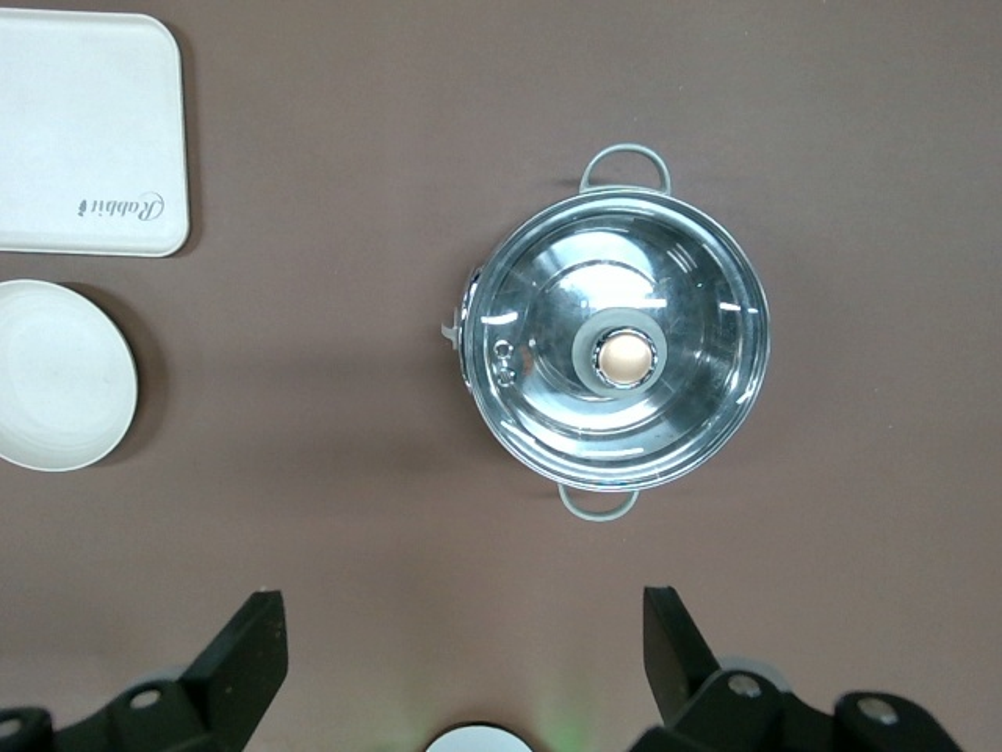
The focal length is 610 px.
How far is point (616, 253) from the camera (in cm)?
55.5
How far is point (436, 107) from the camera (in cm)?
57.5
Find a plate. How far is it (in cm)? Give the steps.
Pixel: (55, 376)
Endpoints: (69, 290), (69, 470)
Apparent size = 470 − 290 = 180 px
Real size ≈ 19.0 cm
Distance = focal length × real size / apparent size = 610 × 19.0 / 180 = 64.4 cm
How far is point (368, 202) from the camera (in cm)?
59.4
